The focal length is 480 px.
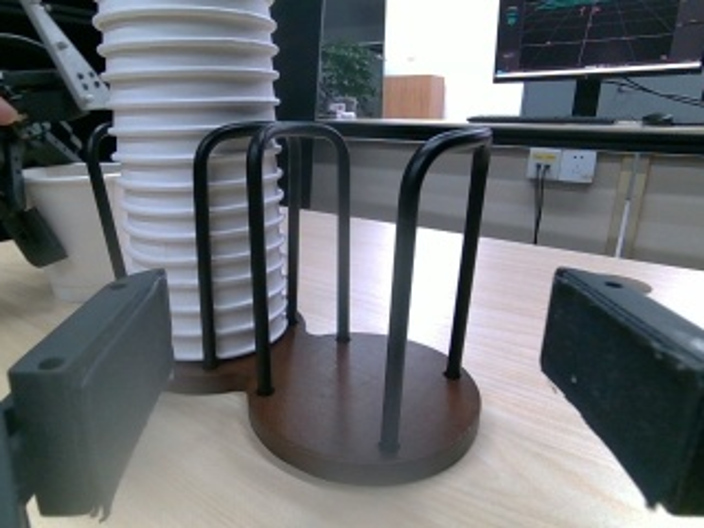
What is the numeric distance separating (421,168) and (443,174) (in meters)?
1.51

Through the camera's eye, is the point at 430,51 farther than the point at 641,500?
Yes

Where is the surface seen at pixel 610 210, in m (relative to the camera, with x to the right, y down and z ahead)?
(0.720, -0.151, 1.390)

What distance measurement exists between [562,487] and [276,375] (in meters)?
0.13

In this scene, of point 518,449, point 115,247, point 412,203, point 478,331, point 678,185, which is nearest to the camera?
point 412,203

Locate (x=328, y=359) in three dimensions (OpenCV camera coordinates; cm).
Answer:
(-1.2, 4.9, 24.6)

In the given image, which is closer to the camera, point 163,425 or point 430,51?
point 163,425

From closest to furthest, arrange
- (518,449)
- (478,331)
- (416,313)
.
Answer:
(518,449)
(478,331)
(416,313)

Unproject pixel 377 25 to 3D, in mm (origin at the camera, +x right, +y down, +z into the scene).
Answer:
(252, -2453, 4924)

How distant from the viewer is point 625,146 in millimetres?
1287

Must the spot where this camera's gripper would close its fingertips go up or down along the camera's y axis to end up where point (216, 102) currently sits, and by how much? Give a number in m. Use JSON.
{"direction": "up", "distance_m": 0.078}

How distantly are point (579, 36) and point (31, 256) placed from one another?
1.78 m

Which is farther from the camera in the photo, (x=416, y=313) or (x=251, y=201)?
(x=416, y=313)

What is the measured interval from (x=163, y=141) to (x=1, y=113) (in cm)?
16.8

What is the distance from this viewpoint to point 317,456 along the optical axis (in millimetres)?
180

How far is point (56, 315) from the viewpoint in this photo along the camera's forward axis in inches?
12.50

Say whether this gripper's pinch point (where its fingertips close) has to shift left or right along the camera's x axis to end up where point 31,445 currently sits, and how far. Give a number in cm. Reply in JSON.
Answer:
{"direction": "left", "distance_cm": 4.4}

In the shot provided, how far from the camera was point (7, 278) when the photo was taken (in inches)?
15.23

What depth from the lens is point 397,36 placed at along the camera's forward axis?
15.601 ft

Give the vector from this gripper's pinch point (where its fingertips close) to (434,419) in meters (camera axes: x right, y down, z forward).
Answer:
(0.034, 0.058, 0.090)

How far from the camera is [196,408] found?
22.3cm

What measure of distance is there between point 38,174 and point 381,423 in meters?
0.32

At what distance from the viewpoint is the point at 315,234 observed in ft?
1.79

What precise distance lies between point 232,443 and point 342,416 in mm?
48

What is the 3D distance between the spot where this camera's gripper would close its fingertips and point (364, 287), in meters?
0.28

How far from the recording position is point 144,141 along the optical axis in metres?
0.21

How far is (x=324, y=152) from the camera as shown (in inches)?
70.98
